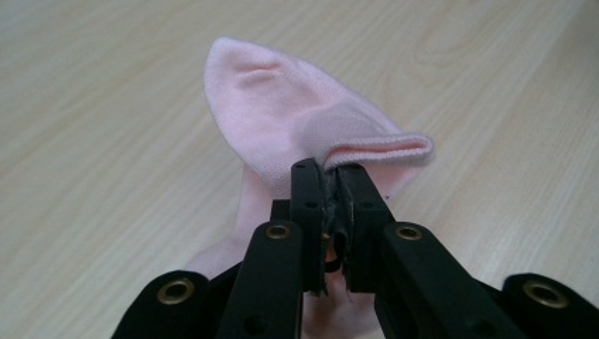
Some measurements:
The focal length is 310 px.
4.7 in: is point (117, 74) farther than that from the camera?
Yes
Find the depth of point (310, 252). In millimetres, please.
About 79 mm
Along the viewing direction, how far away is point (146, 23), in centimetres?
About 25.3 cm
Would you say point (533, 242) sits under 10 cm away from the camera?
No
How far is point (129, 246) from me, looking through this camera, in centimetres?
About 17.4 cm
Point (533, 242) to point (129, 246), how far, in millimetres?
About 226 mm
